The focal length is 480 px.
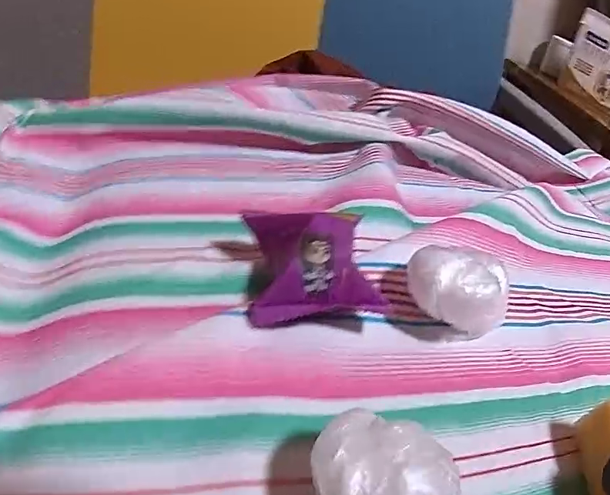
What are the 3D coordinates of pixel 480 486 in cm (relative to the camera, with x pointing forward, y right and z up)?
(15.4, 6.9, -8.6)

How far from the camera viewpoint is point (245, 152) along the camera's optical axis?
1.046ft

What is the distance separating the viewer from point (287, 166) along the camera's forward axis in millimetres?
313

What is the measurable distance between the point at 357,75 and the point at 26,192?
441 mm

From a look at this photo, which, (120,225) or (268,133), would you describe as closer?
(120,225)

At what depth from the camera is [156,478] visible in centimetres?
12.6

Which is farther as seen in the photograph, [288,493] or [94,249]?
[94,249]

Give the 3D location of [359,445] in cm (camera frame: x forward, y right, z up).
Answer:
(12.2, 1.6, -5.4)

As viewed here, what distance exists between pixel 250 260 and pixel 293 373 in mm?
70

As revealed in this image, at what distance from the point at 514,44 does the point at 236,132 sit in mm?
1145

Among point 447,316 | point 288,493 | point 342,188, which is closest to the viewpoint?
point 288,493

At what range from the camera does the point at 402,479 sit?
0.113 meters

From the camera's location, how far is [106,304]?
0.604 feet

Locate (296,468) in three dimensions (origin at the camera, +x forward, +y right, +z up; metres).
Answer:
(0.142, -0.002, -0.072)

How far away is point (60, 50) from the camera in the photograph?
69.3 cm

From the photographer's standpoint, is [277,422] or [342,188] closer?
[277,422]

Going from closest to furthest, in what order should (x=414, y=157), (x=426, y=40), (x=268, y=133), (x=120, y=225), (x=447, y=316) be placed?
(x=447, y=316) < (x=120, y=225) < (x=268, y=133) < (x=414, y=157) < (x=426, y=40)

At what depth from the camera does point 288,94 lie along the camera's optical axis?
0.371 m

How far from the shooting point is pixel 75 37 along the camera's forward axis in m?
0.689

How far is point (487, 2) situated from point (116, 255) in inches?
34.76

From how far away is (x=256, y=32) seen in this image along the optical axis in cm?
74.8

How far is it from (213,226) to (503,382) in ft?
0.531

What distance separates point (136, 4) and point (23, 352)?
2.350 ft
